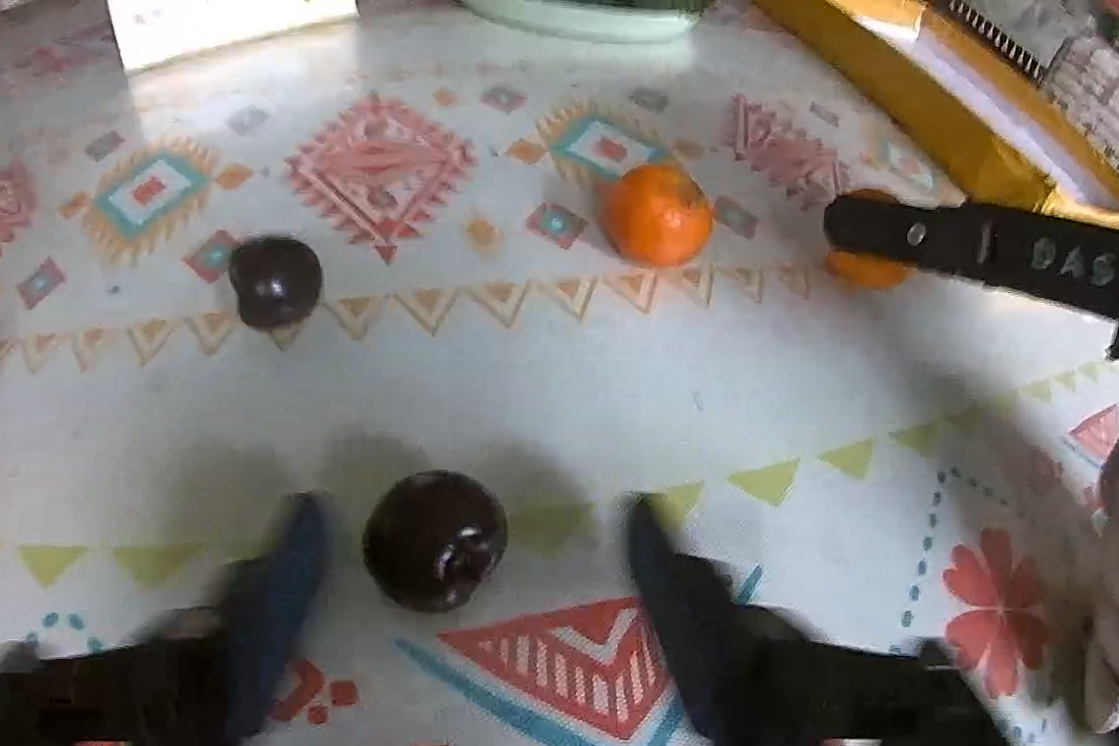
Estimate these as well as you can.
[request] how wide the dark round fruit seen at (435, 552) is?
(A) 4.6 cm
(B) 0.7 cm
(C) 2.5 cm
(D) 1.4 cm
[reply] C
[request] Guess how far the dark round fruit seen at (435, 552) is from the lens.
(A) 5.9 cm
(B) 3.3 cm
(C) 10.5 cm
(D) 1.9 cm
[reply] C
